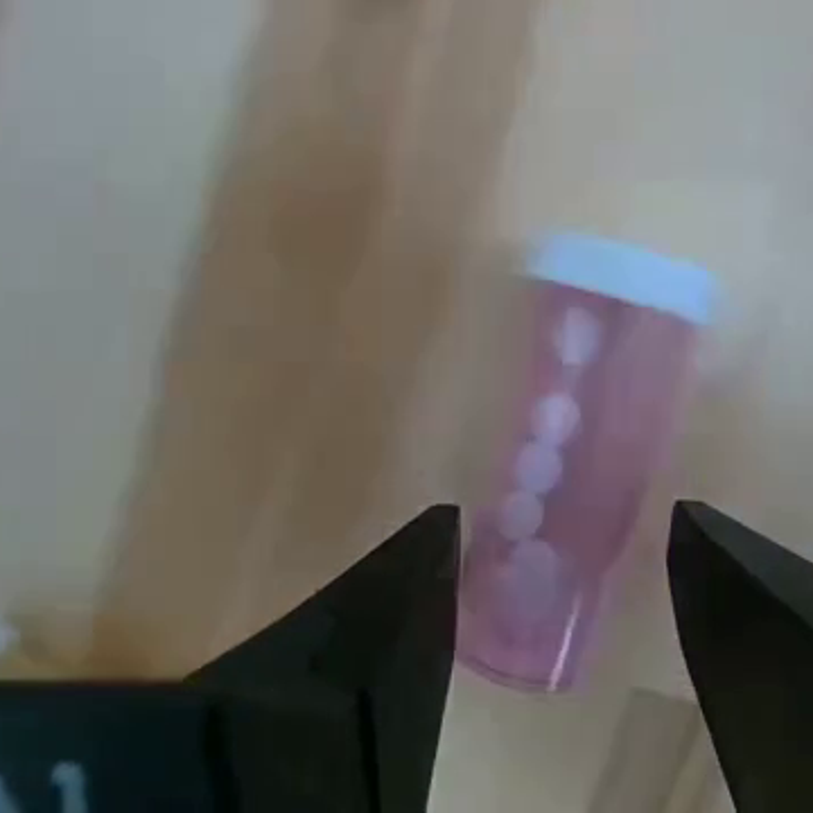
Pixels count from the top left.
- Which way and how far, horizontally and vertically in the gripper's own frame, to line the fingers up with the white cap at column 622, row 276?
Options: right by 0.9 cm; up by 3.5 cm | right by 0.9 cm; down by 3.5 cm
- right by 0.9 cm; up by 3.5 cm
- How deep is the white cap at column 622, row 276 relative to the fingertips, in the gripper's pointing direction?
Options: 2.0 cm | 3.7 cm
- 2.0 cm
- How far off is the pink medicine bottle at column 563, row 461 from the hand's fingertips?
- 1.4 cm
